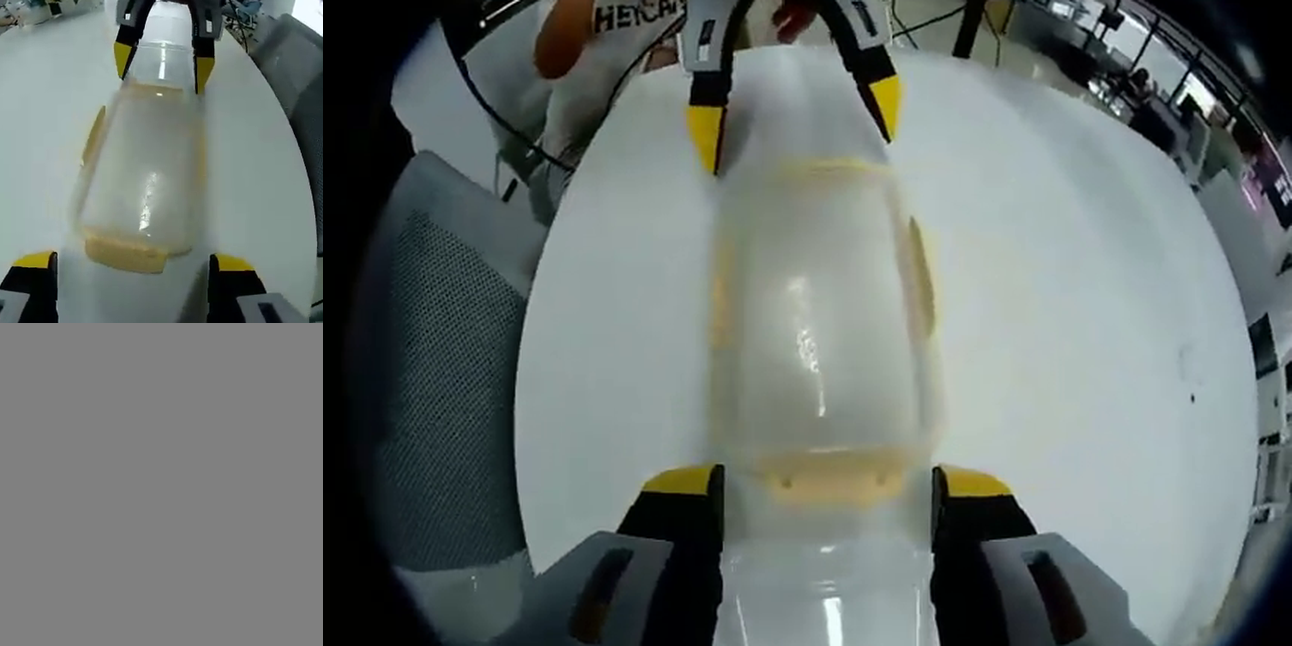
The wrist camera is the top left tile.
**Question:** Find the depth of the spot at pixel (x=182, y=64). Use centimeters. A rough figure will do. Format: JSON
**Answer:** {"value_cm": 28}

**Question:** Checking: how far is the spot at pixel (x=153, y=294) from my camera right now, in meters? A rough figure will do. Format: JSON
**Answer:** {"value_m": 0.11}

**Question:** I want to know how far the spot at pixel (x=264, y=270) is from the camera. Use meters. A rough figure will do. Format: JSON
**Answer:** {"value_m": 0.13}

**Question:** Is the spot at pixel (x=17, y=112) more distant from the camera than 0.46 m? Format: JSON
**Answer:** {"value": false}

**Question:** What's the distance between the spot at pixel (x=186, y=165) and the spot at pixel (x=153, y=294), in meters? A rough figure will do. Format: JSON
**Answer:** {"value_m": 0.12}

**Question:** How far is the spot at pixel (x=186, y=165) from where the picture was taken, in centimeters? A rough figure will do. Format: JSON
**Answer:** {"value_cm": 17}

